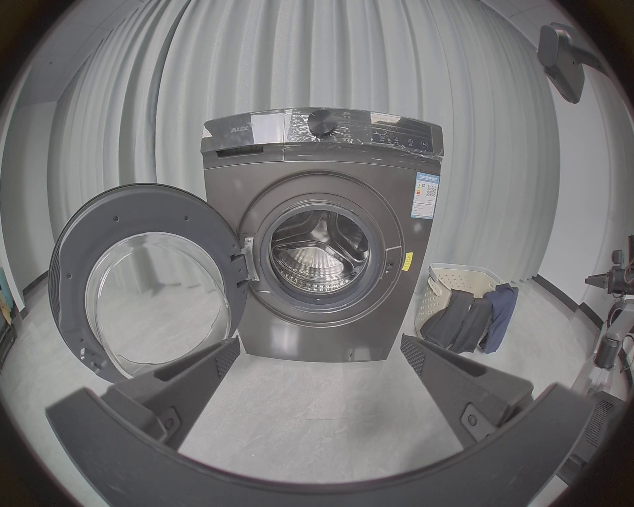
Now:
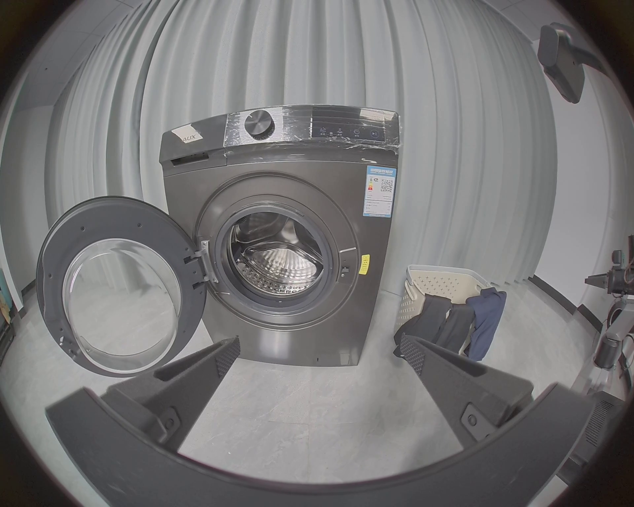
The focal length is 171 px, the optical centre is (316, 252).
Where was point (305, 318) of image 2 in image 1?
[346, 314]
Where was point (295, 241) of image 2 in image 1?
[325, 239]
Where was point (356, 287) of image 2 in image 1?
[398, 283]
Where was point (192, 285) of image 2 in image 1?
[236, 283]
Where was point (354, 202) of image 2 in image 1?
[404, 204]
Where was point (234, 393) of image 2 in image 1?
[267, 394]
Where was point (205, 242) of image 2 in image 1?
[249, 239]
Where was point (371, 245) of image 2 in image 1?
[415, 244]
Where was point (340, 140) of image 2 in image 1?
[397, 147]
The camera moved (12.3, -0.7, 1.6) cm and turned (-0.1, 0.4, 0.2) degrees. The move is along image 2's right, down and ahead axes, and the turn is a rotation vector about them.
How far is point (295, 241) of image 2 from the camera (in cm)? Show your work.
In image 1: (325, 239)
Lens distortion: small
Corrected for the turn = (325, 239) rotated by (0.1, -0.4, -0.2) degrees = (324, 239)
Disparity in x = 324 - 295 = 29 px
Pixels from centre = 324 - 316 = 8 px
Depth = (focal length * move right - pixels from centre * move ahead) / disparity = (171 * 12.3 - 8 * 1.6) / 29 = (2103.3 - 12.8) / 29 = 2090.5 / 29 = 72.1 cm
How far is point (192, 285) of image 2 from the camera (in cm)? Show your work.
In image 1: (236, 283)
Lens distortion: too large to triangulate
Estimated depth ~ 39.4 cm
